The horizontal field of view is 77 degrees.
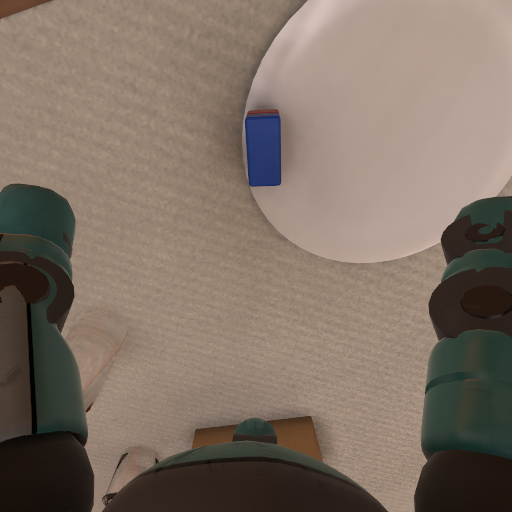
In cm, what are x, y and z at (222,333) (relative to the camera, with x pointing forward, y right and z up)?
(46.8, -4.9, -11.3)

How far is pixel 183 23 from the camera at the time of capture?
0.274 m

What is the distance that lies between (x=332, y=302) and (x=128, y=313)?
284 mm

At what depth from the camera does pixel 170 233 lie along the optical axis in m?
0.382

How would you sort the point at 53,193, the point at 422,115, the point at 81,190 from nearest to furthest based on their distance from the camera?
the point at 53,193
the point at 422,115
the point at 81,190

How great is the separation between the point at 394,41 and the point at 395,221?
0.572 feet

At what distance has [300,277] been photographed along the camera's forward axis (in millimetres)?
411

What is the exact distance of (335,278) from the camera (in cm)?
41.0

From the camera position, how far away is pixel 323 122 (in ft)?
1.026

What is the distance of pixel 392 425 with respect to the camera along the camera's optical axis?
1.897ft

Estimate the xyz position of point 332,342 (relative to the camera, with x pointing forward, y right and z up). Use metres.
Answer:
(0.471, 0.112, -0.127)

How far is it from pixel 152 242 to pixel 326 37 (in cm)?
27.7

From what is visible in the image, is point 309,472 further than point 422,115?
No

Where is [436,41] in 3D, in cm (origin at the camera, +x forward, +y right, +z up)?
(27.4, 15.4, 18.4)

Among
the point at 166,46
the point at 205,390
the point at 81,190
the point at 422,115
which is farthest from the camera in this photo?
the point at 205,390

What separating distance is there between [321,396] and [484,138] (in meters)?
0.433

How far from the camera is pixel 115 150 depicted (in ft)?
1.091

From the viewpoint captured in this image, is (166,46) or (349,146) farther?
(349,146)

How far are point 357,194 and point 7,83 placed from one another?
36.1 cm

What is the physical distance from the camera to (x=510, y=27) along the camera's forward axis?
0.864ft

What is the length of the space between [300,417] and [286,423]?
0.027m

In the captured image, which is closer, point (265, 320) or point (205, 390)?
point (265, 320)

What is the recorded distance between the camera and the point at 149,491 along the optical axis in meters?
0.029
